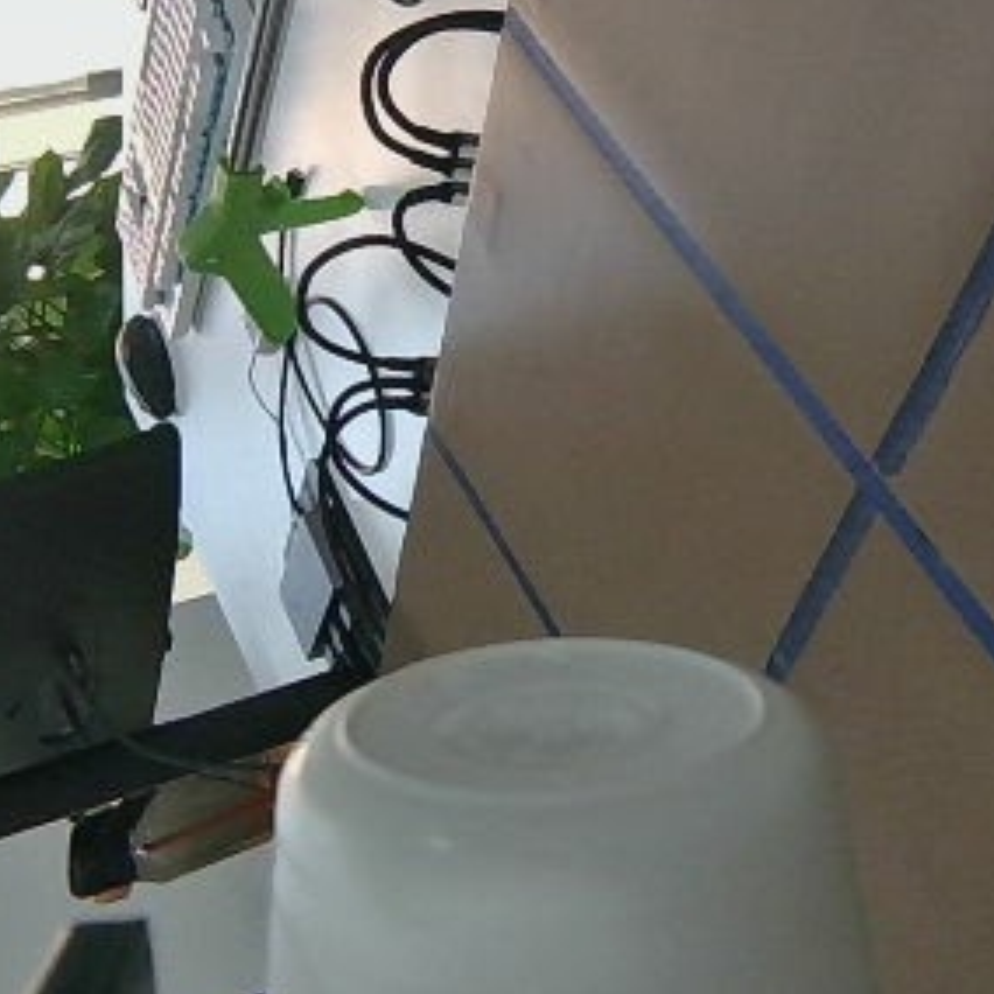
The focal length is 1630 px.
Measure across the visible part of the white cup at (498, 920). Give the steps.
True size ≈ 5.9 cm
Edge pixels: (271, 920), (862, 920)
Size in pixels = 862 - 271 = 591 px
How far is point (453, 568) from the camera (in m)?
0.809
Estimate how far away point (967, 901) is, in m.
0.495
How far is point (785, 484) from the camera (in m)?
0.526
